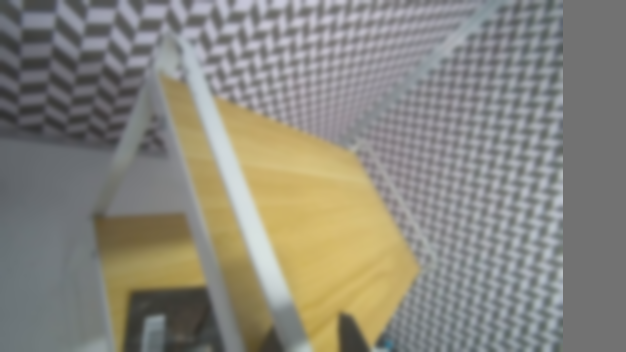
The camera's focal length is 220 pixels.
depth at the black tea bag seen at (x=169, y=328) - 0.210 m
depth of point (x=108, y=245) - 0.221 m
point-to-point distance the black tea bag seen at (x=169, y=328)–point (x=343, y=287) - 0.177 m
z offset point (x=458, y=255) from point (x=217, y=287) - 0.520 m
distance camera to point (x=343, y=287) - 0.143 m
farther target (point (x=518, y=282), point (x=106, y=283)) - point (x=518, y=282)
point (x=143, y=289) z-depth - 0.217 m
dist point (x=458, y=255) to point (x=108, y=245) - 0.829 m
